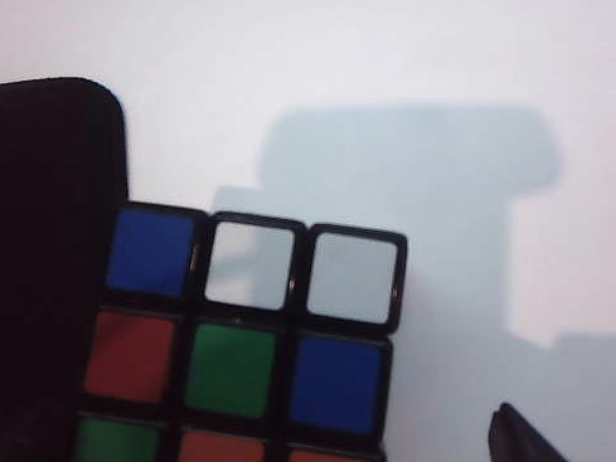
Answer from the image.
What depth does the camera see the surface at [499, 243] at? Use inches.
6.3 in.
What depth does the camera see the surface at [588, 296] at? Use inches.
6.1 in.
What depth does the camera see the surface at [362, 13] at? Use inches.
6.7 in.
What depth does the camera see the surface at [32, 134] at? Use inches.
6.8 in.
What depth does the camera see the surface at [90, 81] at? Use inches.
6.8 in.
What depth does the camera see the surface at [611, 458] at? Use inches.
5.9 in.
